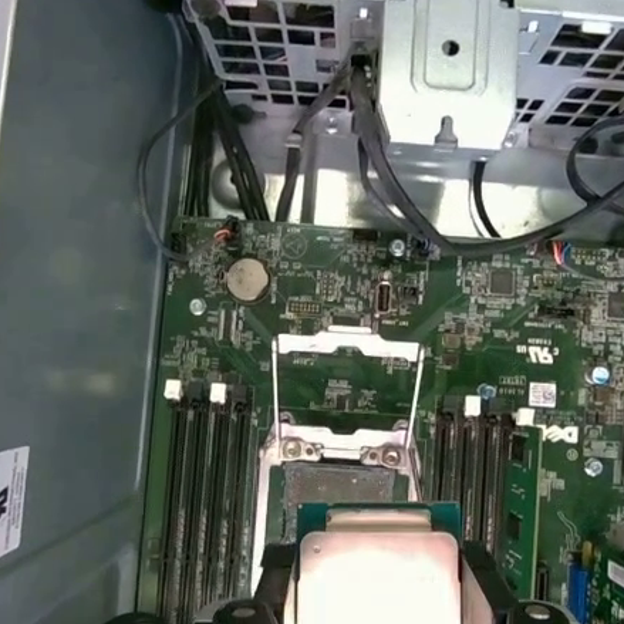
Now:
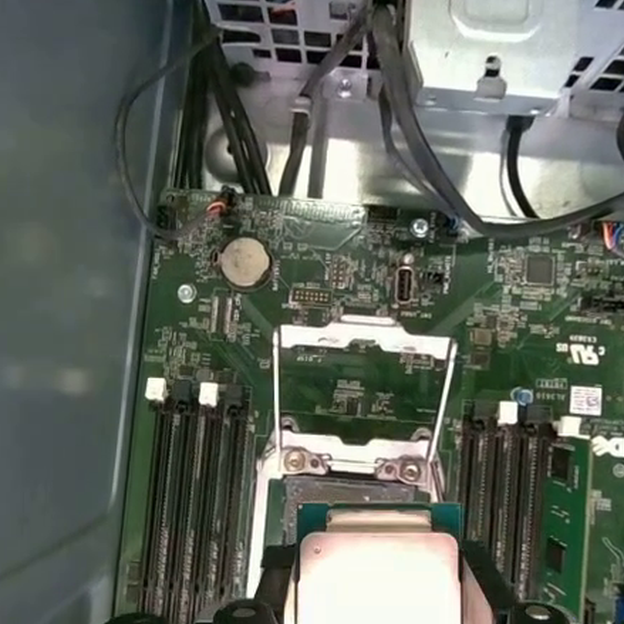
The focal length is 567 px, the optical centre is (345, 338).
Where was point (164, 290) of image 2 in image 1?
[177, 304]
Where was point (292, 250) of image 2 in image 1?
[287, 268]
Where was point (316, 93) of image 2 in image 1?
[306, 130]
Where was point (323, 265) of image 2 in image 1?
[314, 280]
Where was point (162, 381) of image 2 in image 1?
[178, 382]
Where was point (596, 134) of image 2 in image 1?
[552, 162]
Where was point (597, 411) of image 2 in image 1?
[552, 404]
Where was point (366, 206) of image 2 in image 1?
[350, 230]
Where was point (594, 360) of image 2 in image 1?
[549, 359]
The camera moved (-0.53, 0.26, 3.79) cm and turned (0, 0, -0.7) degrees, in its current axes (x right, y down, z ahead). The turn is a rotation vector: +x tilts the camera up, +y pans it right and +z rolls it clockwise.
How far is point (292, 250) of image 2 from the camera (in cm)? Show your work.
Match in image 1: (287, 268)
Lens distortion: small
Corrected for the turn = (287, 268) rotated by (0, 0, 0.7) degrees = (288, 267)
Parallax in y = 267 - 250 = 17 px
Pixels from centre = 267 - 338 = -71 px
Depth = (focal length * move down - pixels from centre * move ahead) / parallax = (567 * 0.26 - (-71) * 3.79) / 17 = (147.42 - (-269.09)) / 17 = 416.51 / 17 = 24.5 cm
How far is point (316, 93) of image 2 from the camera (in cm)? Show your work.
Match in image 1: (306, 130)
Lens distortion: small
Corrected for the turn = (306, 130) rotated by (0, 0, 0.7) degrees = (309, 130)
Parallax in y = 130 - 93 = 37 px
Pixels from centre = 130 - 338 = -208 px
Depth = (focal length * move down - pixels from centre * move ahead) / parallax = (567 * 0.26 - (-208) * 3.79) / 37 = (147.42 - (-788.32)) / 37 = 935.74 / 37 = 25.3 cm
